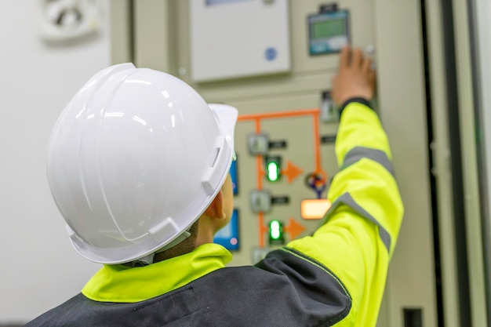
* **the yellow collar distance from viewpoint:** 0.97 m
* **direct distance the yellow collar seen at x=154, y=276–the white hard hat seen at x=136, y=162:** 0.15 m
* **distant one of the surface at x=260, y=243, the white hard hat:** the surface at x=260, y=243
* **the surface at x=294, y=58 camera distance:** 1.39 m
* **the surface at x=340, y=247 depth value:** 1.06 m
* **the surface at x=311, y=118 depth value:** 1.37 m
* **real distance the surface at x=294, y=58 to the surface at x=340, y=247:** 0.46 m
